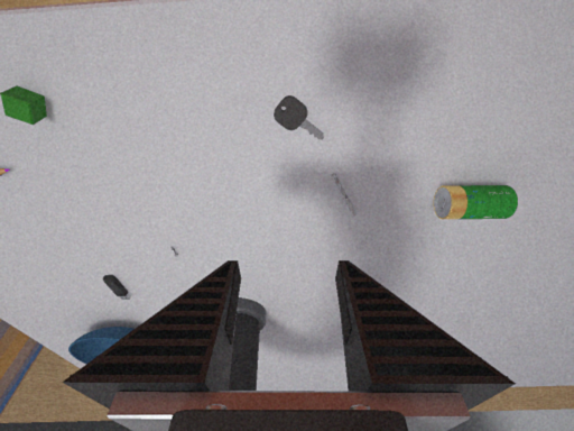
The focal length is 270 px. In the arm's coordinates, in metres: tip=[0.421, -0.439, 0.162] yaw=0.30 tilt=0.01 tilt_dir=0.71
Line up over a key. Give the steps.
Key: at (295, 116)
Where the gripper would land: (286, 118)
Error right in the image ≈ 0.007 m
Error up in the image ≈ 0.002 m
Image right, in the arm's axes = (cos(yaw), sin(yaw)) = (cos(0.30), sin(0.30)) = (0.955, 0.296)
Image up, in the arm's axes = (-sin(yaw), cos(yaw)) = (-0.296, 0.955)
Move = error right × image right + error up × image up = 0.007 × (0.955, 0.296) + 0.002 × (-0.296, 0.955) = (0.006, 0.004) m
Goal = tip + move = (0.421, -0.439) + (0.006, 0.004) = (0.427, -0.435) m
Distance to move = √(0.006² + 0.004²) = 0.007 m
Lined up already (within 0.02 m)? 0.007 < 0.02, so yes
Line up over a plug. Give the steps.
Plug: at (116, 286)
Where the gripper would land: (286, 118)
Error right in the image ≈ -0.234 m
Error up in the image ≈ -0.232 m
Image right, in the arm's axes = (cos(yaw), sin(yaw)) = (cos(0.30), sin(0.30)) = (0.955, 0.296)
Image up, in the arm's axes = (-sin(yaw), cos(yaw)) = (-0.296, 0.955)
Move = error right × image right + error up × image up = -0.234 × (0.955, 0.296) + (-0.232) × (-0.296, 0.955) = (-0.155, -0.291) m
Goal = tip + move = (0.421, -0.439) + (-0.155, -0.291) = (0.266, -0.730) m
Distance to move = √((-0.155)² + (-0.291)²) = 0.330 m
Lined up already (within 0.02 m)? 0.330 ≥ 0.02, so no
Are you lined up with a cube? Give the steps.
Cube: at (24, 104)
Where the gripper would land: (286, 118)
Error right in the image ≈ -0.191 m
Error up in the image ≈ 0.017 m
Image right, in the arm's axes = (cos(yaw), sin(yaw)) = (cos(0.30), sin(0.30)) = (0.955, 0.296)
Image up, in the arm's axes = (-sin(yaw), cos(yaw)) = (-0.296, 0.955)
Move = error right × image right + error up × image up = -0.191 × (0.955, 0.296) + 0.017 × (-0.296, 0.955) = (-0.187, -0.040) m
Goal = tip + move = (0.421, -0.439) + (-0.187, -0.040) = (0.234, -0.479) m
Distance to move = √((-0.187)² + (-0.040)²) = 0.191 m
Lined up (within 0.02 m)? 0.191 ≥ 0.02, so no
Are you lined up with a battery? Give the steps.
Battery: at (474, 202)
Where the gripper would land: (286, 118)
Error right in the image ≈ 0.172 m
Error up in the image ≈ -0.069 m
Image right, in the arm's axes = (cos(yaw), sin(yaw)) = (cos(0.30), sin(0.30)) = (0.955, 0.296)
Image up, in the arm's axes = (-sin(yaw), cos(yaw)) = (-0.296, 0.955)
Move = error right × image right + error up × image up = 0.172 × (0.955, 0.296) + (-0.069) × (-0.296, 0.955) = (0.185, -0.015) m
Goal = tip + move = (0.421, -0.439) + (0.185, -0.015) = (0.606, -0.454) m
Distance to move = √(0.185² + (-0.015)²) = 0.186 m
Lined up (within 0.02 m)? 0.186 ≥ 0.02, so no
